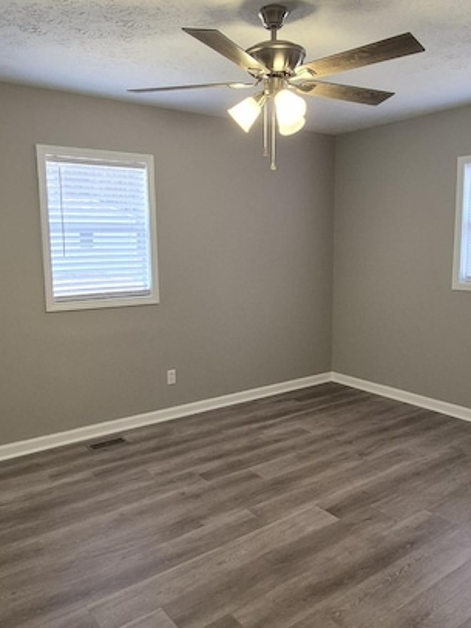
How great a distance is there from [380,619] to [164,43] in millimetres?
3043

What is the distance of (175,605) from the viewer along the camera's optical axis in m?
2.10

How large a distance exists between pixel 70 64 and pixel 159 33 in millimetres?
762

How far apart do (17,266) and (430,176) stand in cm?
348

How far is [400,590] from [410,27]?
2.76 metres

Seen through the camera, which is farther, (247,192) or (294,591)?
(247,192)

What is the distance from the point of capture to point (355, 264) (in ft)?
16.8

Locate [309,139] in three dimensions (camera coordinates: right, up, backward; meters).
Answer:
(0.76, 1.74, -5.00)

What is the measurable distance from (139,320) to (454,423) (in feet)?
9.13

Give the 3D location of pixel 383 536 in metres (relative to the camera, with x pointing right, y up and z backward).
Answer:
(0.78, -1.16, -2.55)

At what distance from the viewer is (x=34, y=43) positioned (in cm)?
282

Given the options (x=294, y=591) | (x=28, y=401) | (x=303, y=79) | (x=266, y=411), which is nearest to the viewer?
(x=294, y=591)

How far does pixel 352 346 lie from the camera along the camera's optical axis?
5248 mm

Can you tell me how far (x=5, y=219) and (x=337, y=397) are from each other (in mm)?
3304

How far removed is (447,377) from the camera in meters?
4.37

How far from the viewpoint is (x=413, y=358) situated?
15.3 ft

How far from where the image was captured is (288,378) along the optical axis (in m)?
5.16

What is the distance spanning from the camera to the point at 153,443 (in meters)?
3.86

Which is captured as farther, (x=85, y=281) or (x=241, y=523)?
(x=85, y=281)

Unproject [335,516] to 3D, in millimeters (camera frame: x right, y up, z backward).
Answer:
(565, -1128, -2742)

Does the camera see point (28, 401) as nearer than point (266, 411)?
Yes

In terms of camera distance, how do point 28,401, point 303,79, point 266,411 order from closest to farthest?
point 303,79 < point 28,401 < point 266,411

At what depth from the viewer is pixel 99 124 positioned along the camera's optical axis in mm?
3849
